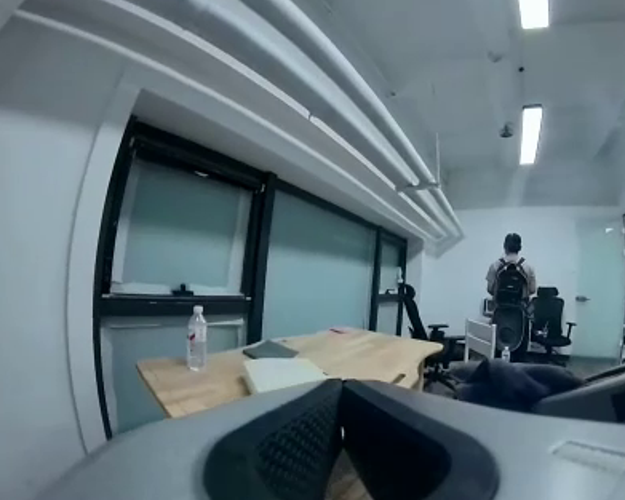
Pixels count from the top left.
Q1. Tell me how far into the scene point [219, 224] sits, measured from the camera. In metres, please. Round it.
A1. Close to 1.49 m.

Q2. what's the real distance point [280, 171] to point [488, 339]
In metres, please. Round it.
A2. It's about 1.92 m.

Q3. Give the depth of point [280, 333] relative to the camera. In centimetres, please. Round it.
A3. I'd estimate 180 cm.

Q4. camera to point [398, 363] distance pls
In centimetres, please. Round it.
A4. Around 99 cm.

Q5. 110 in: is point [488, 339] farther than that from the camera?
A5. nope

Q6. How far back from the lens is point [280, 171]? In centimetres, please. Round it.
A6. Somewhere near 165 cm.

